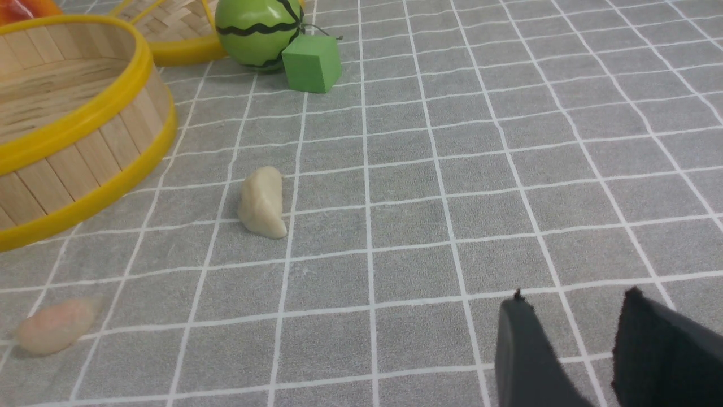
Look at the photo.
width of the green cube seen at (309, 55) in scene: 4.9 cm.
